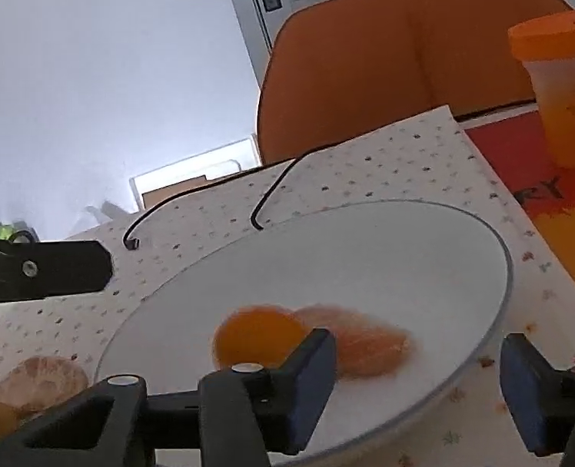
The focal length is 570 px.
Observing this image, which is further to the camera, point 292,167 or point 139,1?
point 139,1

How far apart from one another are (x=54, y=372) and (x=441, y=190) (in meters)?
0.300

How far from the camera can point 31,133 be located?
1.880 meters

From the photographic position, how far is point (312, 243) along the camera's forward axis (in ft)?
1.128

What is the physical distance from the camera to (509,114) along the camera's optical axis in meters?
0.551

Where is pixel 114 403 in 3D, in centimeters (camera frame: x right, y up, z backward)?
(-2.9, -2.7, -8.8)

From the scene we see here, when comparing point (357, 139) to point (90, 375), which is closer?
point (90, 375)

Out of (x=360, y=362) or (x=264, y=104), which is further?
(x=264, y=104)

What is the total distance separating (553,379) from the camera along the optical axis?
90mm

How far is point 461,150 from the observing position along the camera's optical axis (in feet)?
1.532

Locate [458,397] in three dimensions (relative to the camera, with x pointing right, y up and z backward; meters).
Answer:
(0.068, -0.068, -0.222)

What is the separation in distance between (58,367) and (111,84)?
1624 mm

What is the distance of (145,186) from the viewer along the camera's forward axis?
6.229 ft

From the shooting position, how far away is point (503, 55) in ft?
2.332

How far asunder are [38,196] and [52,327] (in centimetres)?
169.6

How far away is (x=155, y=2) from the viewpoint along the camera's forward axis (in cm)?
168.6

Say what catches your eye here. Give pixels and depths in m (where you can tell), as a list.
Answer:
- small round orange fruit (257, 337)
- orange peel cup (34, 383): 0.337 m

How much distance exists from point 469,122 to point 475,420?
1.352 ft
